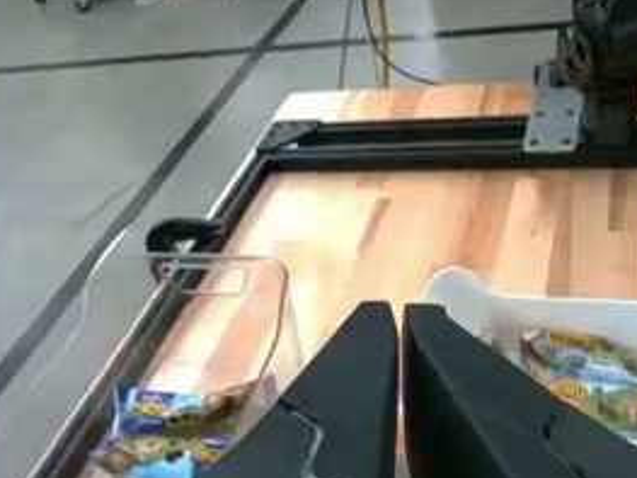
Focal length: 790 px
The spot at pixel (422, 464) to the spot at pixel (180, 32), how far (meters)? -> about 3.828 meters
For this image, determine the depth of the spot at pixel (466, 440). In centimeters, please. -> about 7.2 centimeters
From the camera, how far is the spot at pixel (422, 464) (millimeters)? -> about 88 millimeters
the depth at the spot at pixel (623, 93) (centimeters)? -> about 71.1 centimeters
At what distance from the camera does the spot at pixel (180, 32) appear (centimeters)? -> about 371.8 centimeters
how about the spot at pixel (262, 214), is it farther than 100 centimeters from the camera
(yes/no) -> no
